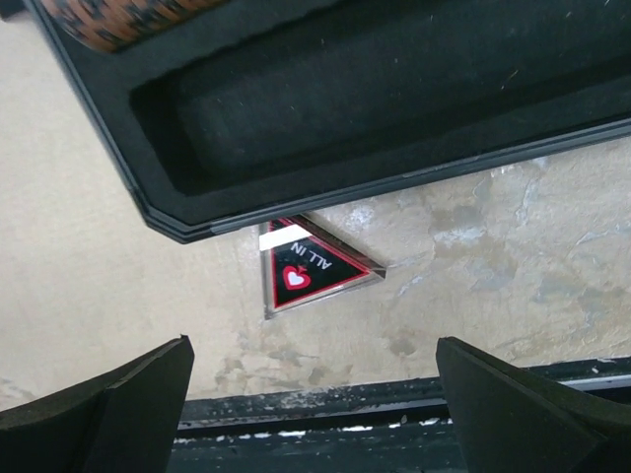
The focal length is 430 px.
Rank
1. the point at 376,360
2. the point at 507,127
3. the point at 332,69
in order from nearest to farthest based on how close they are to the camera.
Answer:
the point at 507,127 → the point at 332,69 → the point at 376,360

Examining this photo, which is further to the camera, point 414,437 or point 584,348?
point 414,437

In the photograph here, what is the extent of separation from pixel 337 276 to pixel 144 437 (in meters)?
0.123

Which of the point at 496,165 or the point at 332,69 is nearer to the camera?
the point at 496,165

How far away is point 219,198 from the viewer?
0.153 meters

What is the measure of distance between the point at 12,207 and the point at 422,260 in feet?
0.759

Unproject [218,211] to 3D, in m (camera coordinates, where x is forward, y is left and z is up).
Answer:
(0.155, 0.035, 0.009)

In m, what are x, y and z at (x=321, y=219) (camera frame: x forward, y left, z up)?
(0.205, -0.003, 0.008)

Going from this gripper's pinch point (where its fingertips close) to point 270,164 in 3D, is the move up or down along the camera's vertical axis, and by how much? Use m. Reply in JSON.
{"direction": "up", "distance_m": 0.065}

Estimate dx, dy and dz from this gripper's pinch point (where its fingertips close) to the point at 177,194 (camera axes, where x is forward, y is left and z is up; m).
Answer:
(0.011, 0.050, 0.053)

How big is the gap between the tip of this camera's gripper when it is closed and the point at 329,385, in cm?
12.3

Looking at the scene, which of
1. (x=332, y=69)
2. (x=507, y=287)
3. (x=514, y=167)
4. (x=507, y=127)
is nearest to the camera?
(x=507, y=127)

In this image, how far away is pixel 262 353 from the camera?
0.256 meters

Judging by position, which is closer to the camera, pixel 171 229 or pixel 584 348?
pixel 171 229

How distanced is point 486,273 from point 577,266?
0.126 feet

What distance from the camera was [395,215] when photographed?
0.196 m

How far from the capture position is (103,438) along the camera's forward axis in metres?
0.084

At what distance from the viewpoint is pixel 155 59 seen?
0.436ft

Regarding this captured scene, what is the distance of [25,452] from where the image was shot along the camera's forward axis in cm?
6.2

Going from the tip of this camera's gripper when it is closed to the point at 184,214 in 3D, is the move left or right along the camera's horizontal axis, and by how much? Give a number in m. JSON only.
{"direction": "left", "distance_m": 0.048}

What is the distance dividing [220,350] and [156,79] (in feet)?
0.571

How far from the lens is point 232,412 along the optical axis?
0.290 m

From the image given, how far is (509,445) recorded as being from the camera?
0.092 m

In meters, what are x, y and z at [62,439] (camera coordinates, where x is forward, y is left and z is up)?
(0.071, 0.042, -0.034)

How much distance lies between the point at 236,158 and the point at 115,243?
0.115m

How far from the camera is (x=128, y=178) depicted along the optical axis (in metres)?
0.156

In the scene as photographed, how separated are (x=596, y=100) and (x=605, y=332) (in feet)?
0.444
